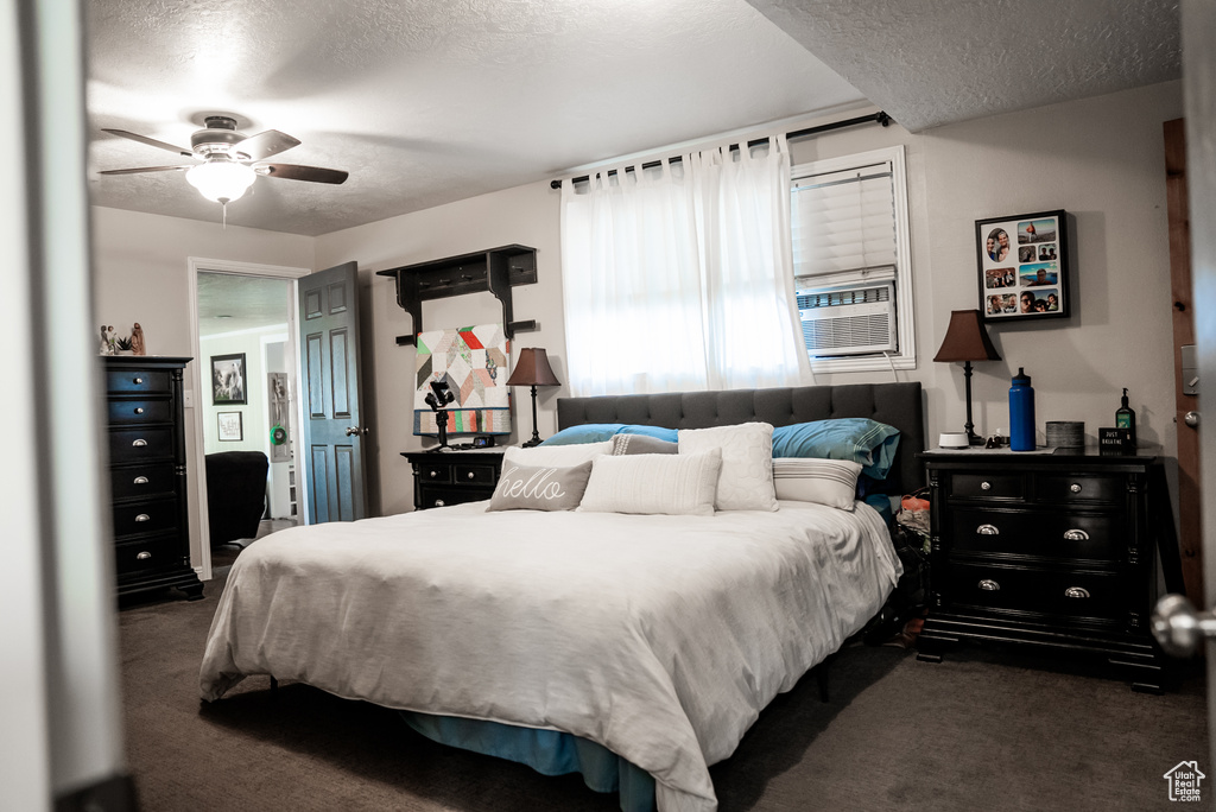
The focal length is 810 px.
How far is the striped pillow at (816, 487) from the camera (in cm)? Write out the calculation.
Edges: (772, 472), (856, 486)
Real span ≈ 36.5 cm
Span in the image = √((856 − 772)² + (486 − 472)²) = 85 px
Depth = focal length × real span ÷ span in the image = 810 × 36.5 ÷ 85 = 347.8 cm
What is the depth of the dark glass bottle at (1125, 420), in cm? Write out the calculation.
Edges: (1124, 387), (1127, 452)
Real span ≈ 25.9 cm
Span in the image = √((1127 − 1124)² + (452 − 387)²) = 65 px
Depth = focal length × real span ÷ span in the image = 810 × 25.9 ÷ 65 = 322.8 cm
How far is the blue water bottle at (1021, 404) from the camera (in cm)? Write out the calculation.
Edges: (1021, 368), (1023, 450)
Real span ≈ 34.4 cm
Span in the image = √((1023 − 1021)² + (450 − 368)²) = 82 px
Depth = focal length × real span ÷ span in the image = 810 × 34.4 ÷ 82 = 339.8 cm
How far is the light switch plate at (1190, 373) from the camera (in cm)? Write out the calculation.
Edges: (1189, 344), (1191, 395)
Real span ≈ 20.0 cm
Span in the image = √((1191 − 1189)² + (395 − 344)²) = 51 px
Depth = focal length × real span ÷ span in the image = 810 × 20.0 ÷ 51 = 317.6 cm
